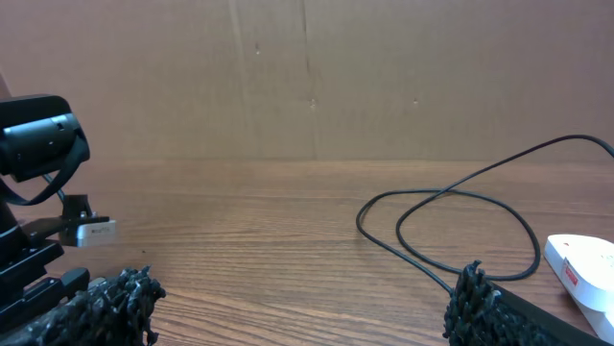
The lateral shift required before the jaws line up with the white adapter located at <578, 254> is 26.0cm right.
Judging by eye, the white adapter located at <578, 254> is 29.4cm from the camera.
